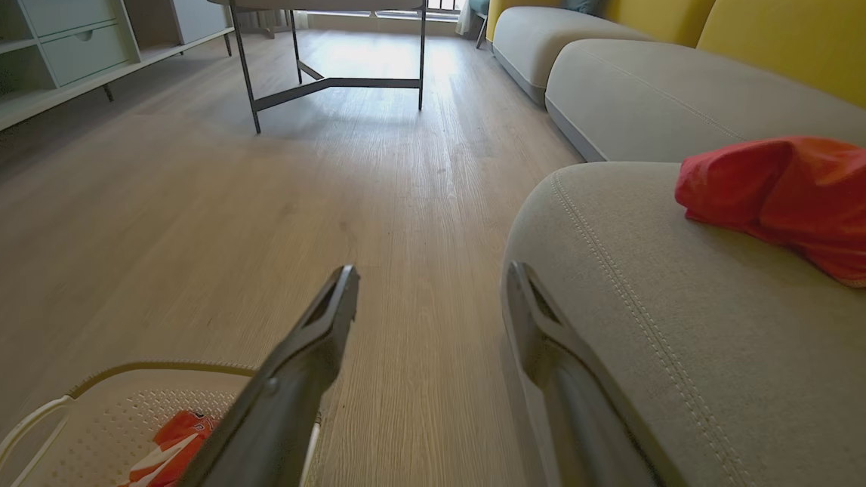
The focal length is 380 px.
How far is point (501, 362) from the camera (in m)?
0.640
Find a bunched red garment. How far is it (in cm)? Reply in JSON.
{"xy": [815, 208], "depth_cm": 27.7}
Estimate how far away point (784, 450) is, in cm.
18.8
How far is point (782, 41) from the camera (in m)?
1.113
